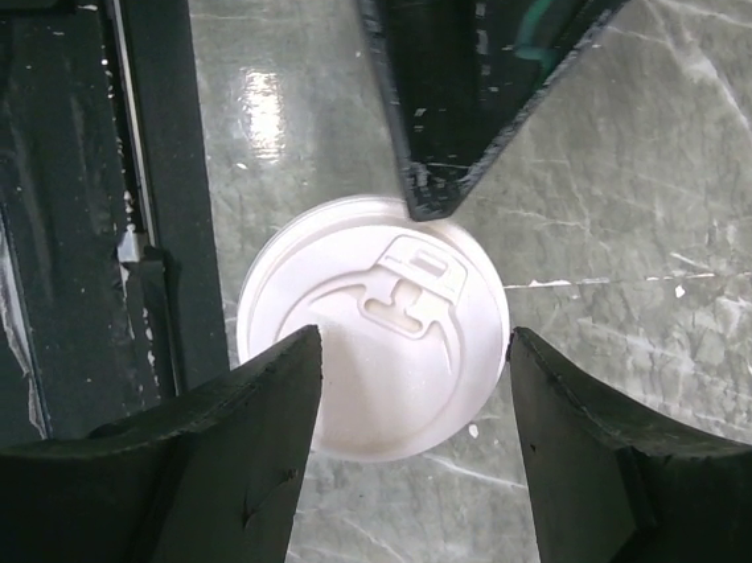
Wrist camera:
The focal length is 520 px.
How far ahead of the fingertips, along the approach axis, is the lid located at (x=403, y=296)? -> 12 mm.
